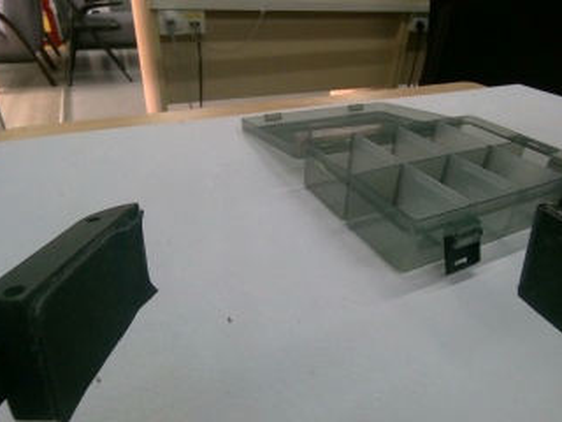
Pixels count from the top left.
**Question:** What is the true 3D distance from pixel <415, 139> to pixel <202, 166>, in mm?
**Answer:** Looks like 192 millimetres.

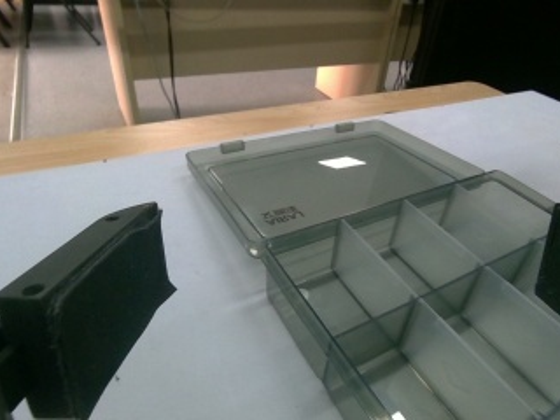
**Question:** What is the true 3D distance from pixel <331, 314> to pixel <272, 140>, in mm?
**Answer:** Looks like 203 millimetres.

